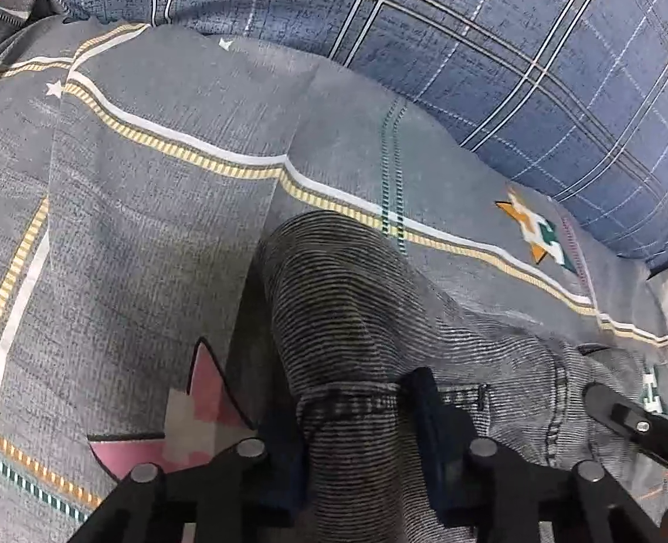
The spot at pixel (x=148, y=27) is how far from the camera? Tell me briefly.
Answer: 20.0 cm, roughly.
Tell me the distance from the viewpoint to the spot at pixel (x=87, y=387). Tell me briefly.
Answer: Close to 10.5 cm.
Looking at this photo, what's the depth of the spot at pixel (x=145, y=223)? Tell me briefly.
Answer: Approximately 14.1 cm.
